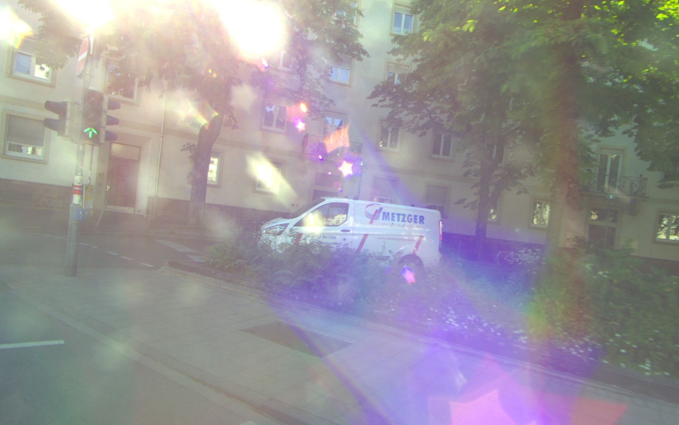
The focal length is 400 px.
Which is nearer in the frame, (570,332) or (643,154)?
(570,332)

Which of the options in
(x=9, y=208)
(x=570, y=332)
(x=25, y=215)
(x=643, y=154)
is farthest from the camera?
(x=9, y=208)

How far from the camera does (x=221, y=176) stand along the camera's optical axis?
65.1 feet

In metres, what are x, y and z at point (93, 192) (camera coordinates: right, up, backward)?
(-9.38, 0.71, -15.76)

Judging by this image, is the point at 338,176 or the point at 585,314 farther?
the point at 338,176

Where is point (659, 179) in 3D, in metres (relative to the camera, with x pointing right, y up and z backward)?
(16.90, 1.69, -20.27)

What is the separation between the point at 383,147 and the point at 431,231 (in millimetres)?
16306

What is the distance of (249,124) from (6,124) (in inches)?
368

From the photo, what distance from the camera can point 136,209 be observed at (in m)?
19.0

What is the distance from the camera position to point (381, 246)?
10130 mm

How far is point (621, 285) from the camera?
5.41 metres

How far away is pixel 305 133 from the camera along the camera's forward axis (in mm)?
20954

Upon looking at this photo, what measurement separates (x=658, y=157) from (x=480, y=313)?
4389 mm

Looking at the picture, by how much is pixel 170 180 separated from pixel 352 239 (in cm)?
1232

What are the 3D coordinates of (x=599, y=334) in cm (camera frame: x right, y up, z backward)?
(311, -140, -457)

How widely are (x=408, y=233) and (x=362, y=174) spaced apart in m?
11.6

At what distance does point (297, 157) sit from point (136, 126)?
7369 mm

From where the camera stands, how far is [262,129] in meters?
20.3

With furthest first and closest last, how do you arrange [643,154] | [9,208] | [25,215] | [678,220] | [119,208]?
[678,220] > [119,208] > [9,208] > [25,215] > [643,154]

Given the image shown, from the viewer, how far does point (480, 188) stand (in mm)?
21918

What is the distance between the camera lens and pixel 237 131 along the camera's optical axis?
20.0 metres

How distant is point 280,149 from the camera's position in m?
20.6
